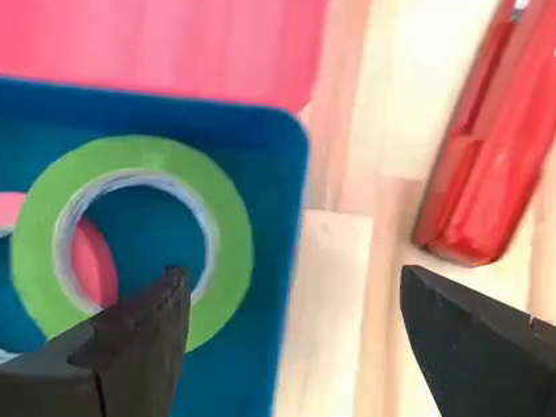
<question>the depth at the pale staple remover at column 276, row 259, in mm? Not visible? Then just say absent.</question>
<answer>absent</answer>
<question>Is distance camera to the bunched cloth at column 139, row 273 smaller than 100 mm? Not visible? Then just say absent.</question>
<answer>absent</answer>
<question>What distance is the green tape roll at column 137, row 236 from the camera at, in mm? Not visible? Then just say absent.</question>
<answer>258</answer>
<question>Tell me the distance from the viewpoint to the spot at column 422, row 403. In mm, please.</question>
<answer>247</answer>
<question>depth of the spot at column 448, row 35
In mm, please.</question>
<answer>266</answer>
